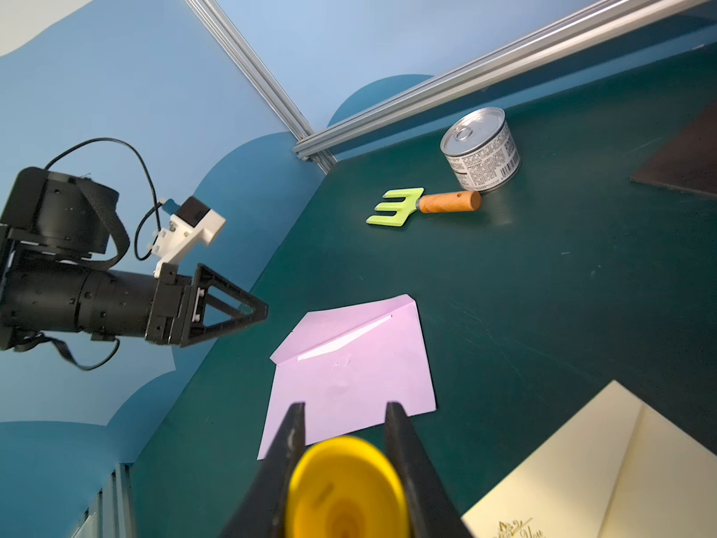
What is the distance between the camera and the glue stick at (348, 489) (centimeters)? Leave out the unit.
7.6
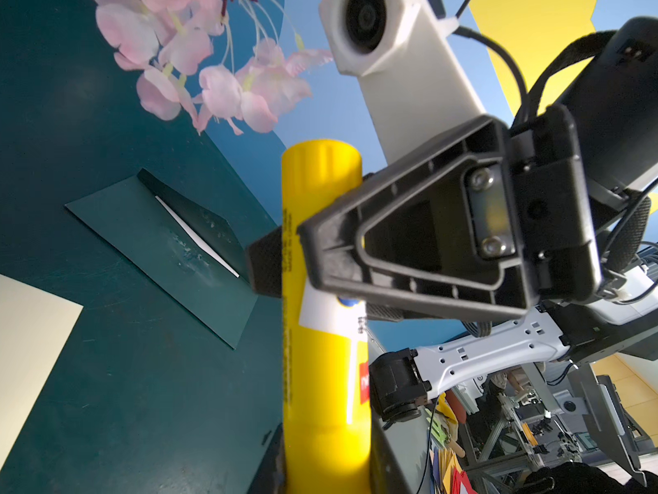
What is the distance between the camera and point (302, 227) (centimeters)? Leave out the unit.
6.5
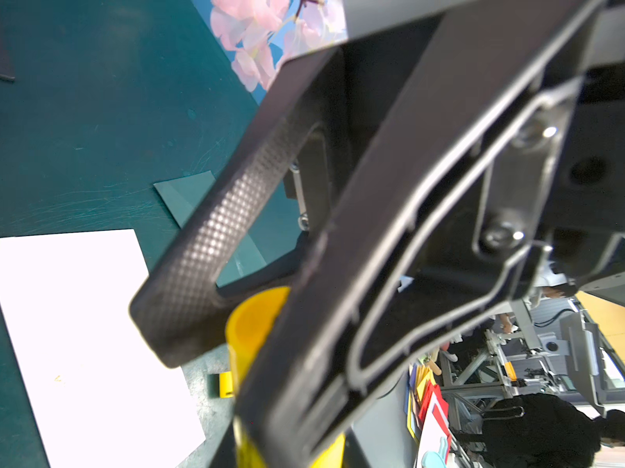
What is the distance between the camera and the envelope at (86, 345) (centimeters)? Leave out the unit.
19.3
